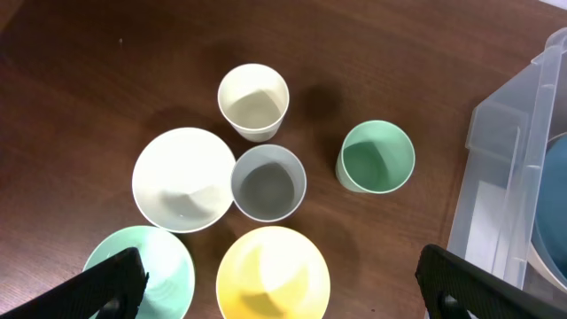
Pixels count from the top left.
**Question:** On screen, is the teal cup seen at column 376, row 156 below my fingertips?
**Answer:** no

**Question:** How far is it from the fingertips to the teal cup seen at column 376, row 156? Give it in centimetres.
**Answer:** 30.4

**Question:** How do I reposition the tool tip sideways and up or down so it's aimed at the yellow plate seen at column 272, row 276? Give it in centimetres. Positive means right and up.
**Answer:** [-1.4, -20.6]

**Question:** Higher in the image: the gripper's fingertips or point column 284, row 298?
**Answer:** the gripper's fingertips

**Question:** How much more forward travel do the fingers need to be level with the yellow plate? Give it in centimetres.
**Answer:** 18.0

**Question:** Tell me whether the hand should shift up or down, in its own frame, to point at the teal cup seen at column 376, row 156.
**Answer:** down

